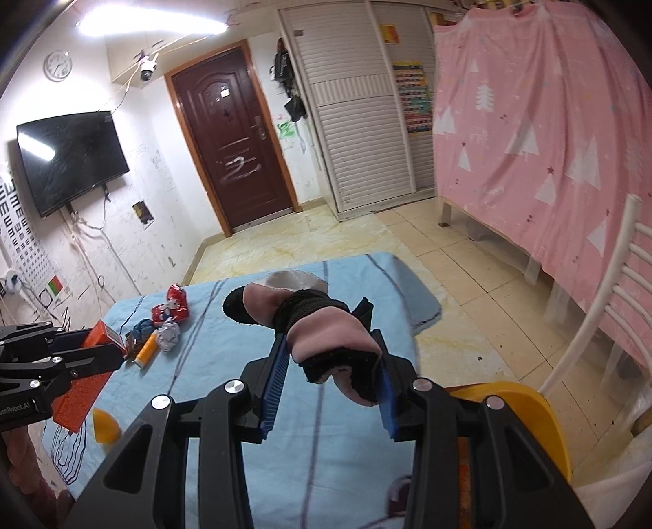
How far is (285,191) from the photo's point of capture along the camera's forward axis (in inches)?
100.66

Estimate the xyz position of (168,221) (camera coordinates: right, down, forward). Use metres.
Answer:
(-1.460, -0.512, 1.918)

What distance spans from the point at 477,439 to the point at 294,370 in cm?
16.9

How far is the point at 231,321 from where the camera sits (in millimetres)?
277

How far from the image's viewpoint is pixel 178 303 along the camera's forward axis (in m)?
0.298

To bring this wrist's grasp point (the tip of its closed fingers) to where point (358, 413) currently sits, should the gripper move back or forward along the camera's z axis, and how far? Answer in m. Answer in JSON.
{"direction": "forward", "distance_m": 0.031}

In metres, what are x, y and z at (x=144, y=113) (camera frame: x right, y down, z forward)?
(-1.795, -1.620, 1.549)

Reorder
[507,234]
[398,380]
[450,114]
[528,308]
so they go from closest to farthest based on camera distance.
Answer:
[398,380] → [528,308] → [507,234] → [450,114]

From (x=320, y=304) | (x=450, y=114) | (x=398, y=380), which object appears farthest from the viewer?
(x=450, y=114)

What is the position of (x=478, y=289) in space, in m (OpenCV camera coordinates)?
(0.813, 0.066, 1.173)

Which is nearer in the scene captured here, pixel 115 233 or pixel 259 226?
pixel 115 233

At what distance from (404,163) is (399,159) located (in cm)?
7.1

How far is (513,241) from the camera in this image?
3.311 feet

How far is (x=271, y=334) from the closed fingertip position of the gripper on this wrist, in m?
0.133

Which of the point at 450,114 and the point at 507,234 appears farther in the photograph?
the point at 450,114

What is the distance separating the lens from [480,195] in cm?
118.3

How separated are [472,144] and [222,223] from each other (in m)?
2.461

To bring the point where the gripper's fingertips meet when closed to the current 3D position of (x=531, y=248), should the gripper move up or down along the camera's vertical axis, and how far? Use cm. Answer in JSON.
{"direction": "up", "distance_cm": 17.8}

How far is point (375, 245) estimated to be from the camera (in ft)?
5.770

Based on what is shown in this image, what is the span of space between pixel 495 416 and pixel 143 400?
1.018 feet

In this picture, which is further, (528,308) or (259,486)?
(528,308)

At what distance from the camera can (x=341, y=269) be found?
304mm

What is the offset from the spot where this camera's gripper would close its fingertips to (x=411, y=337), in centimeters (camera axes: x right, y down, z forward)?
(7.2, 1.6, 7.5)

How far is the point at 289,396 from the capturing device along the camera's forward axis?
0.608ft

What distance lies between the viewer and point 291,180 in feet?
8.060

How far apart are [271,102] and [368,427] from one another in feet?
8.617

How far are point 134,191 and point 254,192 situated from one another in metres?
1.313
